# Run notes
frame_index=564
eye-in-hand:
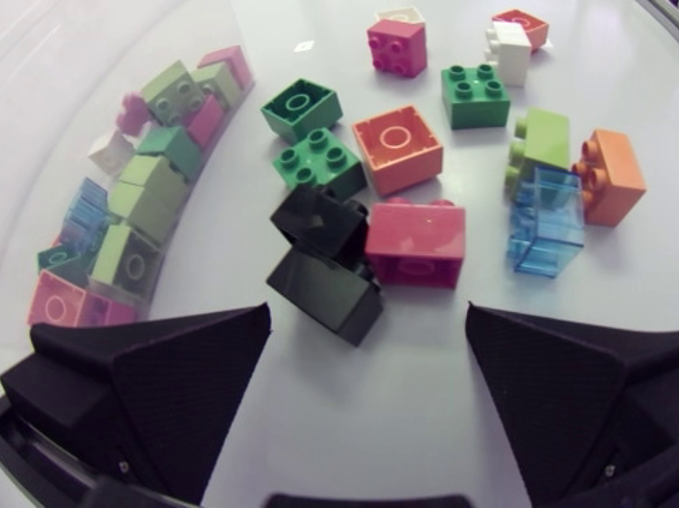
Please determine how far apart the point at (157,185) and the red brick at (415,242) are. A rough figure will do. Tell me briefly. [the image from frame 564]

Just about 0.14 meters.

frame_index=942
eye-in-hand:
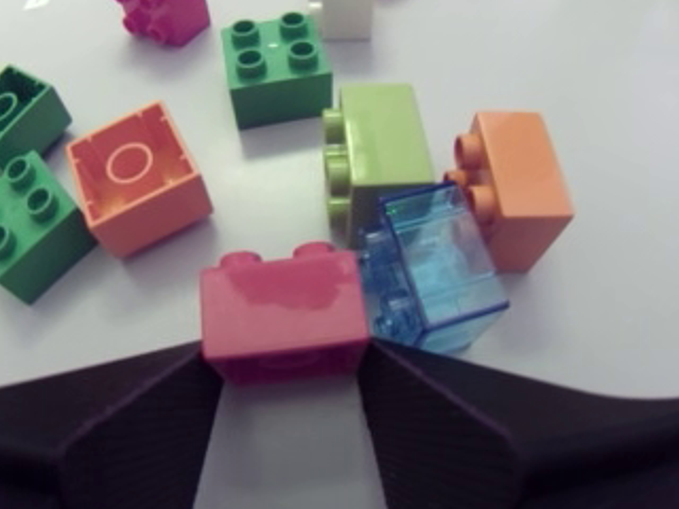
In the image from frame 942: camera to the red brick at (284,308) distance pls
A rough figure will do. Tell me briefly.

0.10 meters.

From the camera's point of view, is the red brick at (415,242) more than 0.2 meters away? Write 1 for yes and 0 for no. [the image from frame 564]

0

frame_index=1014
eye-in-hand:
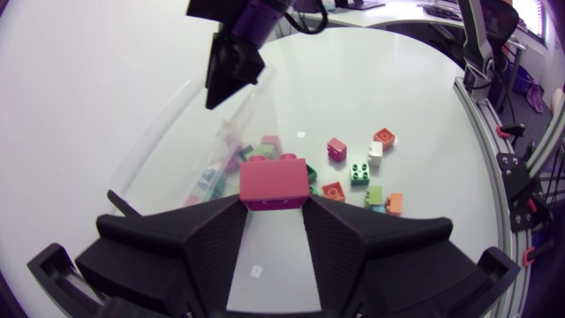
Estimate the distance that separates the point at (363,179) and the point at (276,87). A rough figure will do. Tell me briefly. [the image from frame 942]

I'd say 0.05 meters.

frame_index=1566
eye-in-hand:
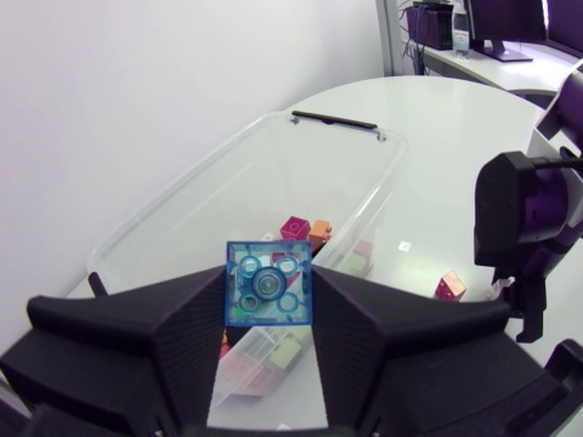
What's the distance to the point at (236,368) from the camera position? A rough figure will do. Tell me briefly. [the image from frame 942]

Around 0.10 meters.

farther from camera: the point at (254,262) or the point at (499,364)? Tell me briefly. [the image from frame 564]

The point at (254,262) is the more distant one.

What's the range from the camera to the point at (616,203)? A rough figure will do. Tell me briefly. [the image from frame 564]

I'd estimate 0.09 meters.

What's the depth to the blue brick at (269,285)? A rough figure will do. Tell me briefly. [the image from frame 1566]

The blue brick at (269,285) sits about 0.09 meters away.

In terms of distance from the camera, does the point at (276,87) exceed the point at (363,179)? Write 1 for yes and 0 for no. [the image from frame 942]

1

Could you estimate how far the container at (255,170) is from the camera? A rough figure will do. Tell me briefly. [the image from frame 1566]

I'd say 0.33 meters.

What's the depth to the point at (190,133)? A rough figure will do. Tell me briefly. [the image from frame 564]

About 0.17 meters.

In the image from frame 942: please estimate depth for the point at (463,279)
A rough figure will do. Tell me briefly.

Depth: 0.10 meters.

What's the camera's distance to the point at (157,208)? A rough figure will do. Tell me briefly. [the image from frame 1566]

Approximately 0.25 meters.

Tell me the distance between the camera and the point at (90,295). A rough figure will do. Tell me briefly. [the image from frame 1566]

It's about 0.40 meters away.

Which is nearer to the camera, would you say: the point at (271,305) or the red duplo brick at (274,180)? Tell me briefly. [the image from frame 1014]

Pretty sure it's the red duplo brick at (274,180).

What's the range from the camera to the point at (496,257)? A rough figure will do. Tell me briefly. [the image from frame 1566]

The point at (496,257) sits about 0.19 meters away.

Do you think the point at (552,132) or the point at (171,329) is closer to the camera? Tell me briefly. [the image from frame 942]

Going with the point at (171,329).

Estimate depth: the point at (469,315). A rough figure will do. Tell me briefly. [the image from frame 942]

0.09 meters, roughly.

